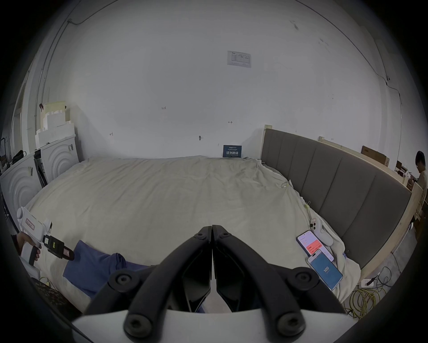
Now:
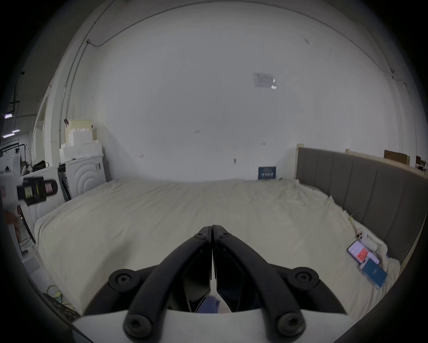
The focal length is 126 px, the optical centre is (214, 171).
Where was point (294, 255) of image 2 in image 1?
[235, 234]
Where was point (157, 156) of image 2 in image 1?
[125, 133]
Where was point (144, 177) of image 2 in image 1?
[114, 155]
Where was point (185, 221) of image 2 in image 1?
[141, 196]
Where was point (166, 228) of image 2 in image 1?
[124, 202]
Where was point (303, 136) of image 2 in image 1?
[273, 118]
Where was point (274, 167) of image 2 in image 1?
[239, 146]
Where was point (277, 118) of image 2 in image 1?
[246, 98]
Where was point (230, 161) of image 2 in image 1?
[195, 138]
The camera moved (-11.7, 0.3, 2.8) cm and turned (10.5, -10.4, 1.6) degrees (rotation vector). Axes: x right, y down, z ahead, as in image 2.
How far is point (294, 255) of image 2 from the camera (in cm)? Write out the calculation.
Same point in image 1: (235, 234)
Lens distortion: too large to triangulate
Depth by eye: about 29.4 cm
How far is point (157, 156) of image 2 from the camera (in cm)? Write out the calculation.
Same point in image 1: (125, 133)
Lens distortion: too large to triangulate
Depth by eye: about 121.9 cm
